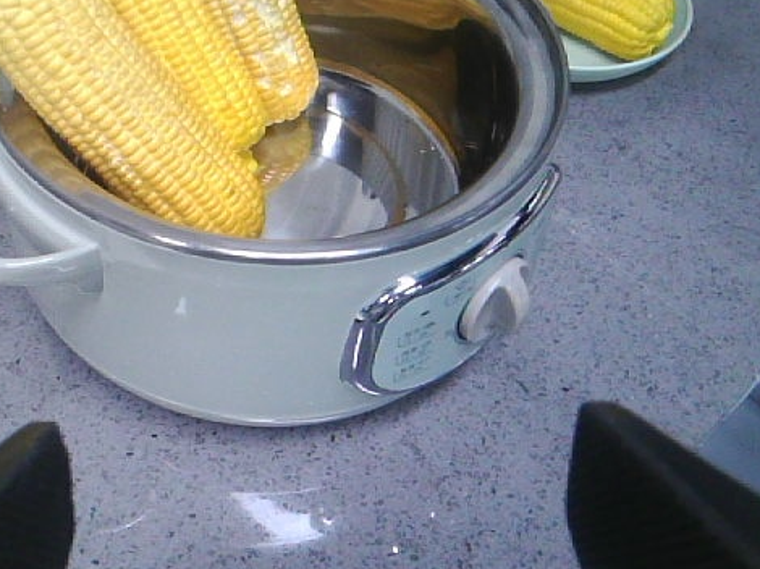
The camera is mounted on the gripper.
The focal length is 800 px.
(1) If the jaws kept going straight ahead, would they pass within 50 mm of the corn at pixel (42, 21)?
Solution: No.
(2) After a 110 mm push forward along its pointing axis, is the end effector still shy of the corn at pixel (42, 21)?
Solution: Yes.
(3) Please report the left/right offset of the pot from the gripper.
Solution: Right 27 mm.
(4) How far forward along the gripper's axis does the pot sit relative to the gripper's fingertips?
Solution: 150 mm.
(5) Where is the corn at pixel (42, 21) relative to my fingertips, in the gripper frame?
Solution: Left 93 mm, up 47 mm, forward 189 mm.
